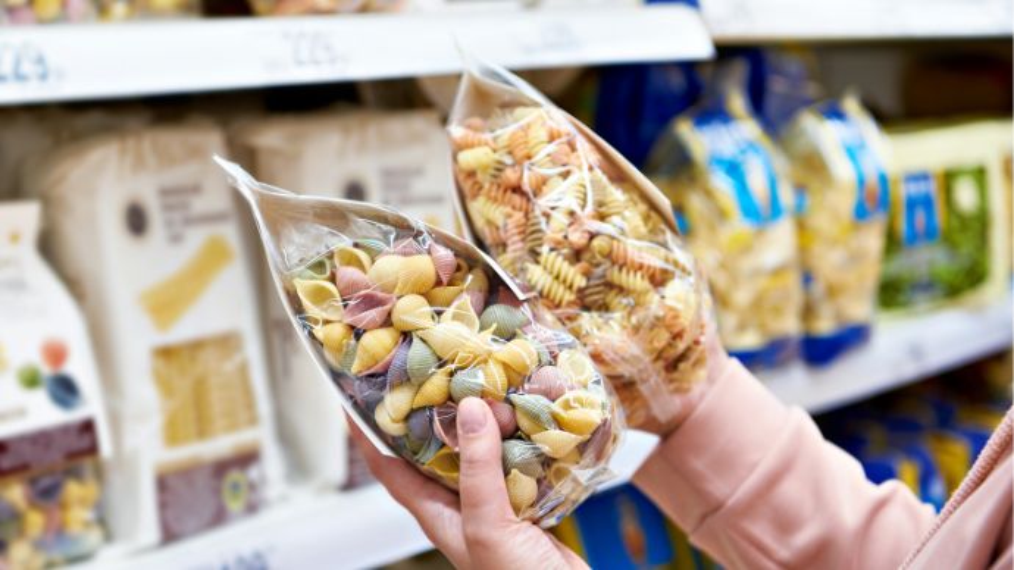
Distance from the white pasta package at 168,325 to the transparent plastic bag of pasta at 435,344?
0.397 meters
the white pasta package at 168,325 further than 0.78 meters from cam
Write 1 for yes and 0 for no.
1
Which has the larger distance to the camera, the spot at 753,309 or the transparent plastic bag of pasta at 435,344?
The spot at 753,309
